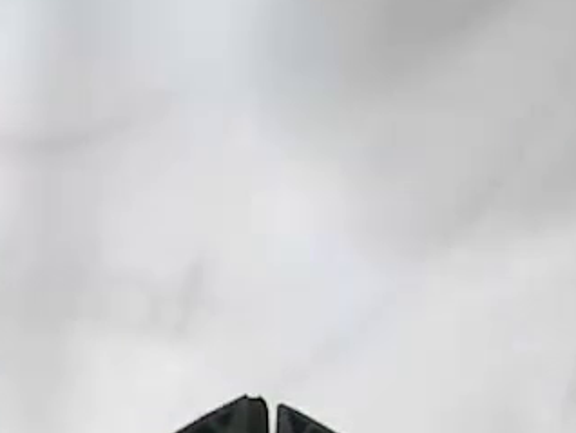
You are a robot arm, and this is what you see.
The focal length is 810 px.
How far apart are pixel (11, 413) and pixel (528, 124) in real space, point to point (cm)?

13.8 cm

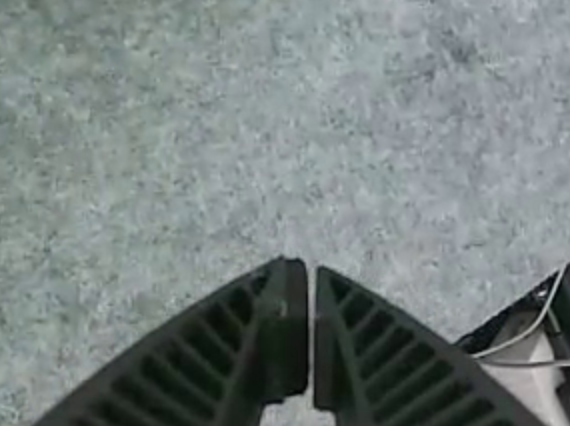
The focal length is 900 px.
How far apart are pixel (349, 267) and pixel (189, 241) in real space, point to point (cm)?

6.2 cm

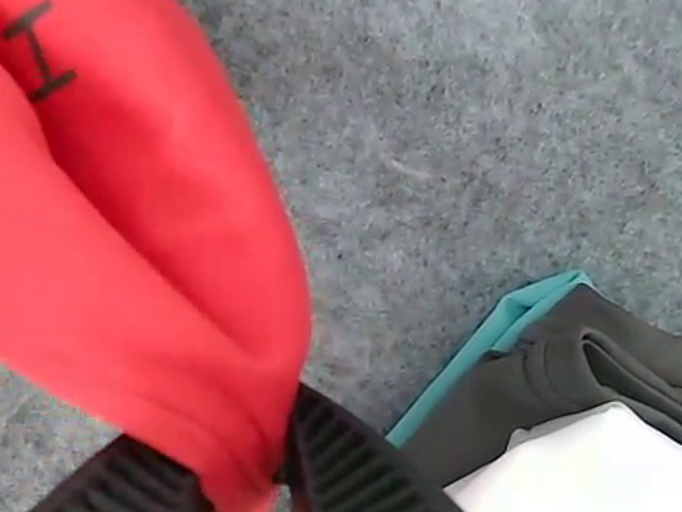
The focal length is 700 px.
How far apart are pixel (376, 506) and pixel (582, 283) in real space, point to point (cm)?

14.7 cm

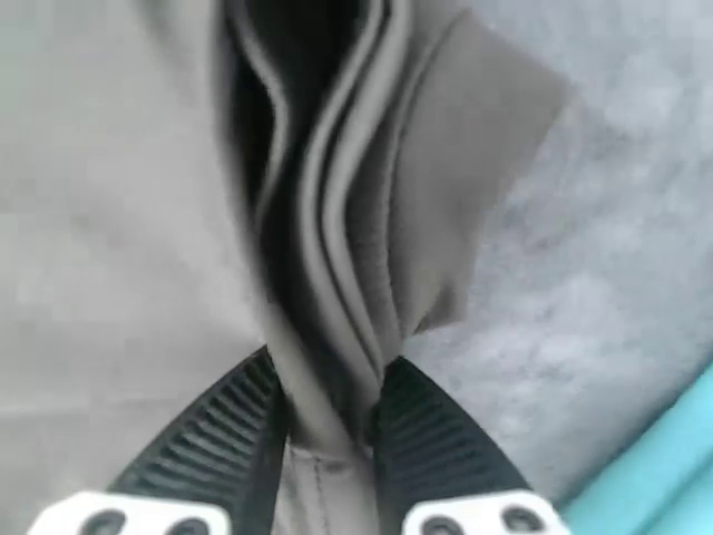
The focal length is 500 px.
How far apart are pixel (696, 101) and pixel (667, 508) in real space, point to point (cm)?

10.0 cm

